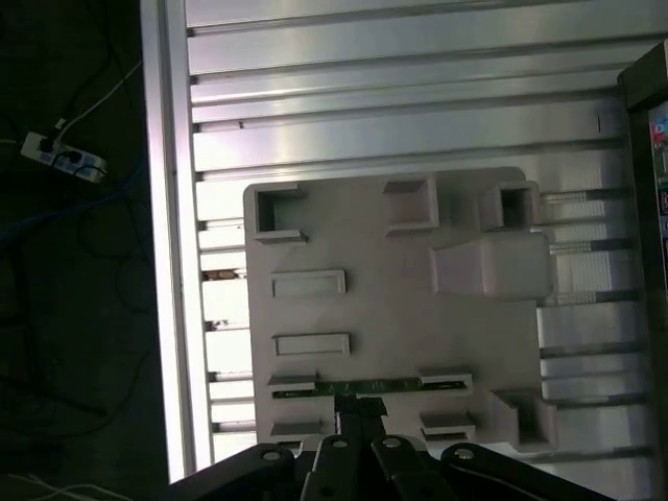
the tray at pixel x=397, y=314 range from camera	31.3 centimeters
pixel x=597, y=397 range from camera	31.4 centimeters
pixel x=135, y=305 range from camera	115.2 centimeters
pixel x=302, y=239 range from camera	30.0 centimeters
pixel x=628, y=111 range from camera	30.2 centimeters
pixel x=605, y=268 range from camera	31.6 centimeters
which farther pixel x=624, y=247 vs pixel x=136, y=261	Pixel x=136, y=261
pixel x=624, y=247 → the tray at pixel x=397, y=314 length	18.4 centimeters
